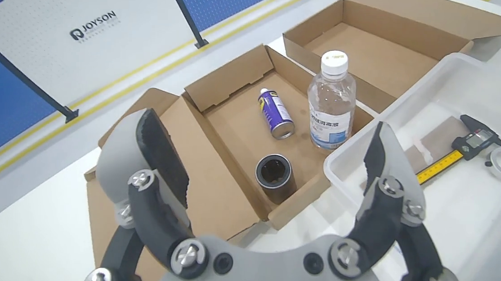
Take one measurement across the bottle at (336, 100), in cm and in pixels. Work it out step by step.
Actual size ≈ 6.0 cm
Endpoints: (308, 100), (355, 100)
Size in the image = 355 − 308 = 47 px
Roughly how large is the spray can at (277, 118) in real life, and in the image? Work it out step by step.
Actual size ≈ 10.4 cm
Endpoints: (264, 88), (286, 137)
Size in the image = √((286 − 264)² + (137 − 88)²) = 54 px
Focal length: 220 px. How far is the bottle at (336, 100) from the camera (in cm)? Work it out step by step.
Distance from the camera = focal length × actual size ÷ size in the image = 220 × 6.0 ÷ 47 = 28.1 cm
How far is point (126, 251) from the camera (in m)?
0.073
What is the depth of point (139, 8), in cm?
191.4
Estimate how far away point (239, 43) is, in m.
2.195
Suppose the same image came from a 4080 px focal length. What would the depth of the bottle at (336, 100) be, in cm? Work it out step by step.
Distance from the camera = focal length × actual size ÷ size in the image = 4080 × 6.0 ÷ 47 = 520.9 cm
